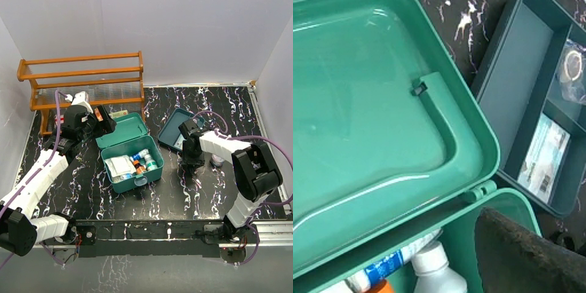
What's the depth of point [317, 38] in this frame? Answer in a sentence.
Measured from the camera, point [317, 38] is 11.7in away.
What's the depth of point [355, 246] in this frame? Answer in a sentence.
Measured from the camera, point [355, 246] is 9.6in away.
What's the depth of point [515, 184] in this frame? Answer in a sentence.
Measured from the camera, point [515, 184] is 17.7in away.
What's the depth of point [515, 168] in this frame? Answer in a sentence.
Measured from the camera, point [515, 168] is 18.5in away.
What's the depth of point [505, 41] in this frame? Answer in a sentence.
Measured from the camera, point [505, 41] is 19.7in away.
